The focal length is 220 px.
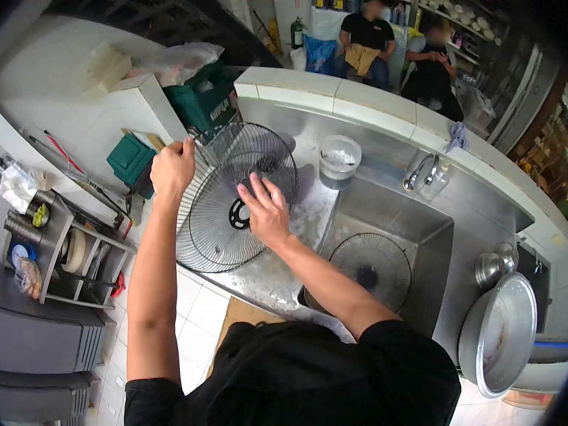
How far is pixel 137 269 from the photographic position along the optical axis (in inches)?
11.04

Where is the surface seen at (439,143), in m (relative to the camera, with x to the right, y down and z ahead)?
(0.542, -0.247, 0.587)

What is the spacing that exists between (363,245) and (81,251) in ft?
5.950

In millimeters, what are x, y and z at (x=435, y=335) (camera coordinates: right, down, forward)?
(519, 396, 514)

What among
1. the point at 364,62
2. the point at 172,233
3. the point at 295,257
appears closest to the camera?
the point at 172,233

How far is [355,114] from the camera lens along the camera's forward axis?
26.68 inches

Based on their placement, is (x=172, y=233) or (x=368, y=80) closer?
(x=172, y=233)

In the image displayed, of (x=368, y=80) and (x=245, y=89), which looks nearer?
(x=245, y=89)

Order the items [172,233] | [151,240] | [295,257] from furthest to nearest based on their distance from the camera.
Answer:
[295,257]
[172,233]
[151,240]

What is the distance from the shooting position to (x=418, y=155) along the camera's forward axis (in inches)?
28.72

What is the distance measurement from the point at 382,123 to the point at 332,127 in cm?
24.1

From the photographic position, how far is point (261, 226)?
1.511 ft

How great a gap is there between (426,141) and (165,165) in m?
0.775

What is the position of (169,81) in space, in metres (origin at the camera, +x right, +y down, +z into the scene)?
(-0.657, -0.796, 0.986)

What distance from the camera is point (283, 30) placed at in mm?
2075

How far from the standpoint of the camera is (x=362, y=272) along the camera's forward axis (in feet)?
3.062

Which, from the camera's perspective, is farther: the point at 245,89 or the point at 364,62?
the point at 364,62

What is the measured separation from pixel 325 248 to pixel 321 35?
2220 millimetres

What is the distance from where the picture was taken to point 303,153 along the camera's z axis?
0.843 metres

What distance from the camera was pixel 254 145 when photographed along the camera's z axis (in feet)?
2.763

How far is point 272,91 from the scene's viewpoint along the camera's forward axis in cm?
73.9

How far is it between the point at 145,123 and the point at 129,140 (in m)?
0.235

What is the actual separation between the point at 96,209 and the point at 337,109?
1964 mm
